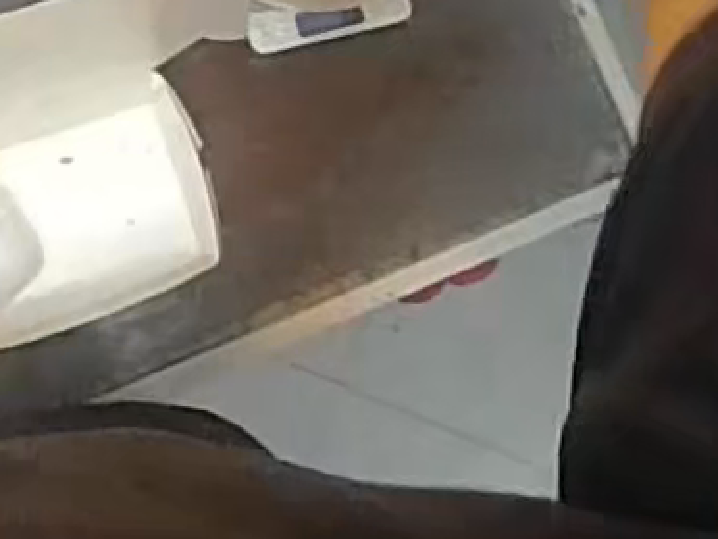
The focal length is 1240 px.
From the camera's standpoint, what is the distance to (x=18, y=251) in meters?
0.716

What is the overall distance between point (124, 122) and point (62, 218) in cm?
7.2

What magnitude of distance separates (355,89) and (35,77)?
0.200 meters

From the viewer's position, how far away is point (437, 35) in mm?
790

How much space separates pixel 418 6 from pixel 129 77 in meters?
0.189

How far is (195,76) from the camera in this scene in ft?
2.433

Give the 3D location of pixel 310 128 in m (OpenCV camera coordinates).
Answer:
(-0.031, -0.089, 0.775)

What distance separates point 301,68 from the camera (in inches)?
30.41

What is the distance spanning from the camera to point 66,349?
73.4cm

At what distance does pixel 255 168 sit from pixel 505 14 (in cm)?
18.5

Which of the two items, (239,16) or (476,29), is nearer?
(239,16)

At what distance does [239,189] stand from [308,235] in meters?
0.052

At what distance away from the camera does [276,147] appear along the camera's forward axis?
2.511 ft

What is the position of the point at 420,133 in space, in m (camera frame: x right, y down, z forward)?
(0.038, -0.087, 0.792)

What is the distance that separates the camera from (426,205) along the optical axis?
0.792 meters

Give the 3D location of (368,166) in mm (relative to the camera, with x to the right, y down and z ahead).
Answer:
(5, -65, 786)

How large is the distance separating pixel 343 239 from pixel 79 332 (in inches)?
6.82

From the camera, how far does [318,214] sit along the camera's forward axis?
2.539 feet

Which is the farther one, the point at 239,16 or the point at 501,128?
the point at 501,128

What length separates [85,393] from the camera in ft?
2.431
